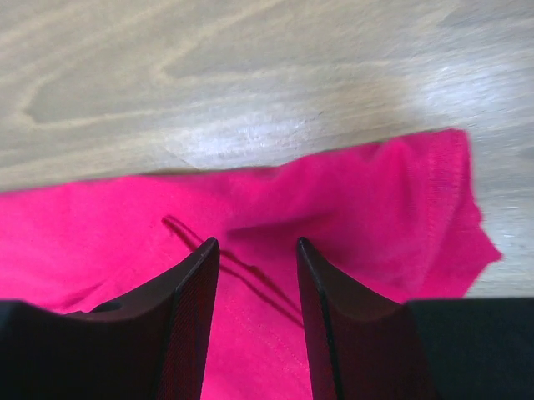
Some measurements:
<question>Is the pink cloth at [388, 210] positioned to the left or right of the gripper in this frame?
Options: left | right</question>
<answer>right</answer>
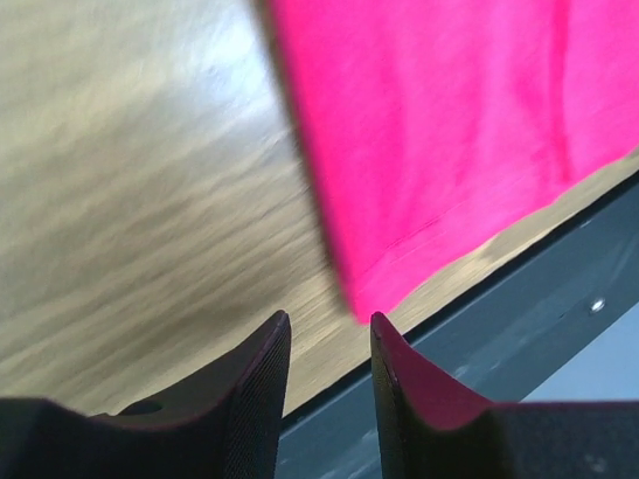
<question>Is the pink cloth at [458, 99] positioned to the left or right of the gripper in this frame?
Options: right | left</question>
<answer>right</answer>
